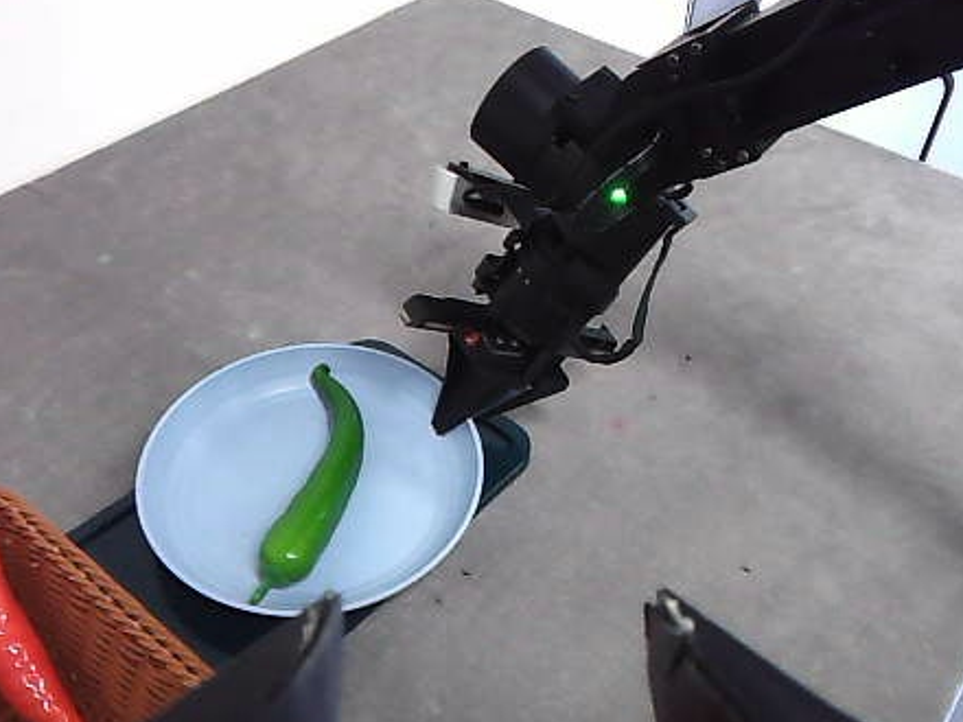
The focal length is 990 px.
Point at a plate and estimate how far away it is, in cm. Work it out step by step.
Pixel: (235, 445)
Opposite edges: (135, 497), (481, 460)
Span in pixels = √((481 - 135)² + (497 - 460)²) = 348 px
True span ≈ 20.1 cm
Distance from the camera = focal length × true span / span in pixels = 990 × 20.1 / 348 = 57.2 cm
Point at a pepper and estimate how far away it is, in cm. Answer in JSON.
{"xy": [294, 543], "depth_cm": 55.0}
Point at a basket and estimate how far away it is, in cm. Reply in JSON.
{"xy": [123, 664], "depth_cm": 47.3}
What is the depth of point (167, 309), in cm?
71.7
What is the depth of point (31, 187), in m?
0.814
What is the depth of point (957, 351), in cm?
72.2
